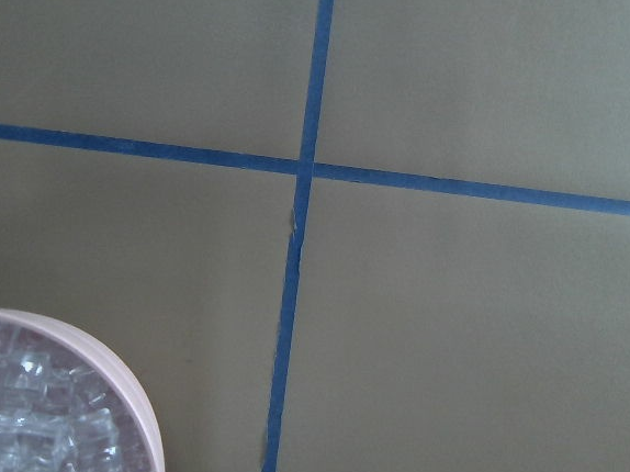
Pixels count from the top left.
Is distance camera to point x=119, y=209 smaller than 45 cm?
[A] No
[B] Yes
[B]
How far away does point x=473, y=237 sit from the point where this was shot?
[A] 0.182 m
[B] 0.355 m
[B]
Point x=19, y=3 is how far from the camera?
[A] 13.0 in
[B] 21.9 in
[A]
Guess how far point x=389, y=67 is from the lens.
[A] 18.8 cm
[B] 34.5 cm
[B]
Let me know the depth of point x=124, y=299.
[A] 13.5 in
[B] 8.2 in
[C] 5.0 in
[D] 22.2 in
[A]
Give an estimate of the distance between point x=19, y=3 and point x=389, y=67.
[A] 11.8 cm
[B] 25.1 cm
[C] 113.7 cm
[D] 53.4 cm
[B]
